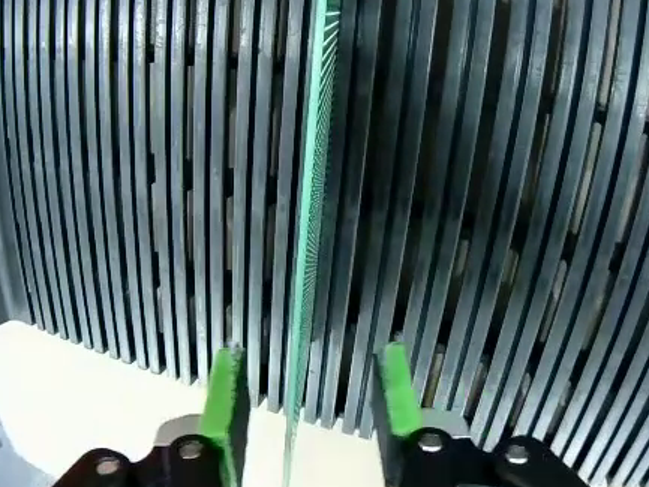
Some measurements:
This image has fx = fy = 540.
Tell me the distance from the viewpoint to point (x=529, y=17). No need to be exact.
Around 13 cm
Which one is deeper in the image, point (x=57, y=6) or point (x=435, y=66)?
Point (x=57, y=6)
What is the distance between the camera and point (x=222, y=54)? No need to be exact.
Around 16 cm
